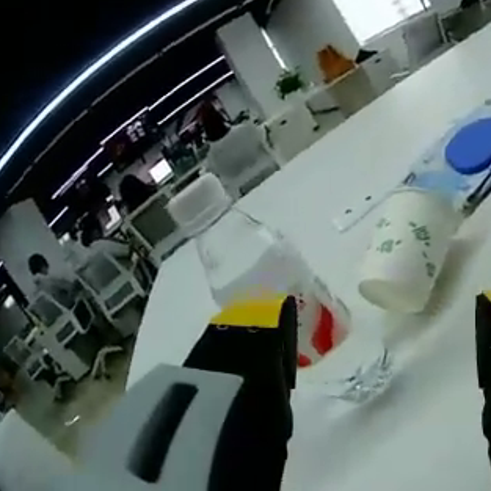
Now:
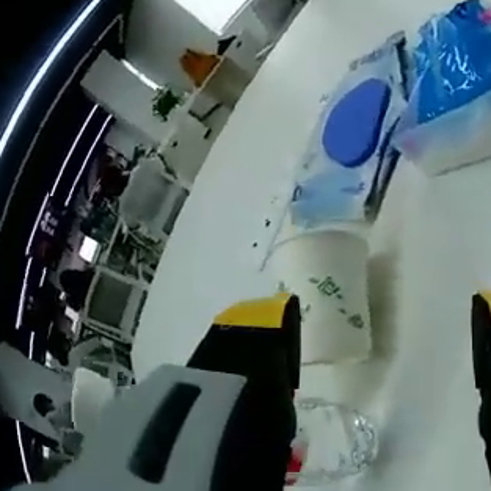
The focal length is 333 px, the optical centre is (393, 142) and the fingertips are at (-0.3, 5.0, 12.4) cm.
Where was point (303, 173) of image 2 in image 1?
[421, 166]
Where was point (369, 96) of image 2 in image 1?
out of view
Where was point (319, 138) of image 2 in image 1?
[443, 146]
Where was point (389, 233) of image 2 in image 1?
[476, 229]
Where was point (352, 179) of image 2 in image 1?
[460, 181]
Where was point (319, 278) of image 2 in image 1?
[418, 225]
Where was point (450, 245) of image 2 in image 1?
out of view
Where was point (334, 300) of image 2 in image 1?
[423, 246]
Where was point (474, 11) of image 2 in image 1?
out of view
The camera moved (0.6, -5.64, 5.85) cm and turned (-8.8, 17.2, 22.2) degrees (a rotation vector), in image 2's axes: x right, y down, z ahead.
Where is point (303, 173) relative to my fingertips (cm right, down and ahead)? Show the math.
Match in image 1: (421, 166)
Lens distortion: small
With the camera's turn undone = (421, 166) rotated by (8.8, -17.2, -22.2) degrees = (319, 123)
Disparity in y = 123 - 173 = -50 px
Pixels from centre = 123 - 142 = -19 px
Depth = (focal length * move down - pixels from centre * move ahead) / disparity = (333 * (-5.64) - (-19) * 5.85) / (-50) = (-1878.12 - (-111.15)) / (-50) = -1766.97 / (-50) = 35.3 cm
Right of the camera: about -9.8 cm
Down from the camera: about 3.4 cm
From the fingertips = (right, down, depth) - fingertips = (-9.8, 3.4, 35.3) - (-0.3, 5.0, 12.4) = (-9.5, -1.6, 22.9) cm
Would closing now pinch that exact spot? no
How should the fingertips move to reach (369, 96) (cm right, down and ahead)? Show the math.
Match in image 1: out of view, so can't triangulate
Depth: about 36.1 cm
Right of the camera = (x - centre x) * depth / focal length = (369 - 393) * 36.1 / 333 = -2.6 cm
Down from the camera = (y - centre y) * depth / focal length = (96 - 142) * 36.1 / 333 = -5.0 cm
From the fingertips = (right, down, depth) - fingertips = (-2.6, -5.0, 36.1) - (-0.3, 5.0, 12.4) = (-2.3, -10.0, 23.7) cm
Would closing now pinch that exact spot? no
